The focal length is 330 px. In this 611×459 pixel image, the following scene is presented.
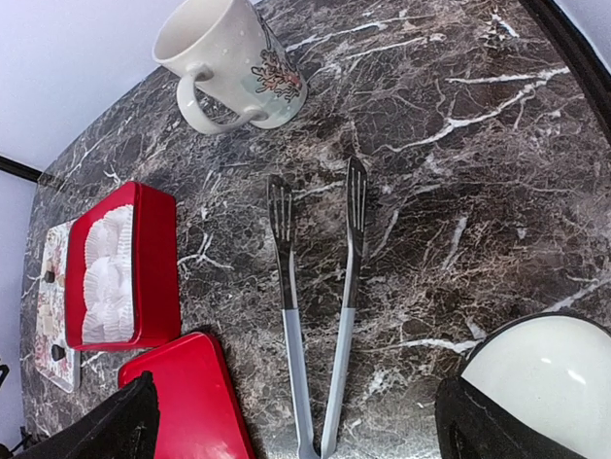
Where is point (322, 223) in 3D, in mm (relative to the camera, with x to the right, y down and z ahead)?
(14, -5, 281)

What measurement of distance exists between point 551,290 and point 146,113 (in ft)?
1.870

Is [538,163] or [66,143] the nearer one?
[538,163]

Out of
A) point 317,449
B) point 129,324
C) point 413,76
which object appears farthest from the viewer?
point 129,324

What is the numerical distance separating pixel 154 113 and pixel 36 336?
0.550 m

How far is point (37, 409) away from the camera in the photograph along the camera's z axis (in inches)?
19.20

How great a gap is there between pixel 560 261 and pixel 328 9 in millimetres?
364

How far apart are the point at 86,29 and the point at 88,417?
62.5 cm

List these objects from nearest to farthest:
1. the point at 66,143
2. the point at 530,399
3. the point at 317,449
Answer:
the point at 530,399 → the point at 317,449 → the point at 66,143

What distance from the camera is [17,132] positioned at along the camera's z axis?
59.6cm

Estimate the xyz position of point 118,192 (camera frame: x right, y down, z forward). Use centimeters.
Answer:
(-22.7, -4.6, 35.9)

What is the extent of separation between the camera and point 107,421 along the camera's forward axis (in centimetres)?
6.2

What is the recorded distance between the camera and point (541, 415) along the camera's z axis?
0.128 m

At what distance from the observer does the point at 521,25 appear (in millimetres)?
231

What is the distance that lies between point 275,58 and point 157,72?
1.186 feet

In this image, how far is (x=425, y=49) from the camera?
27.3 cm

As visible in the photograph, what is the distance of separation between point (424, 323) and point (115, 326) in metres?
0.352

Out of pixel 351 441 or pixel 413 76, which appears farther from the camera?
pixel 413 76

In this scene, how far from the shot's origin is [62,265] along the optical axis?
1.661 ft

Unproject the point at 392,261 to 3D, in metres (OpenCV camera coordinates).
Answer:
(0.066, 0.024, 0.245)

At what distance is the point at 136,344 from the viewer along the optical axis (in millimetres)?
286

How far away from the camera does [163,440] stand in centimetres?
30.2
